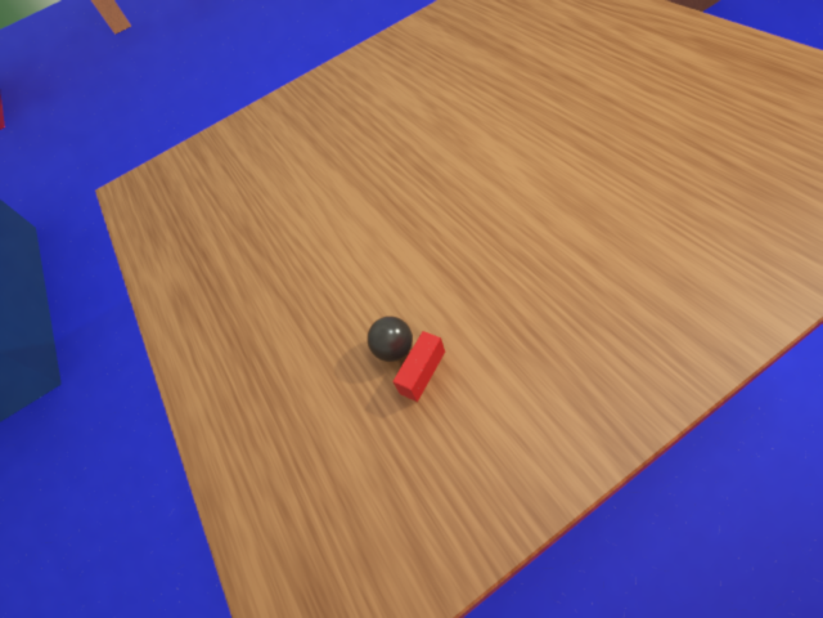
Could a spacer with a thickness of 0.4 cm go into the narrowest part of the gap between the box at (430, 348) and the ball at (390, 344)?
yes
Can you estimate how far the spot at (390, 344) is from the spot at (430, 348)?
about 3.6 cm
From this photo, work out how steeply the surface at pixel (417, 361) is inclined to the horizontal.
about 1 deg
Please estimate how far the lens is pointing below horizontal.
about 54 deg
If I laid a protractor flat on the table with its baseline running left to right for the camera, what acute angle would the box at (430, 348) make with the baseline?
about 60 deg
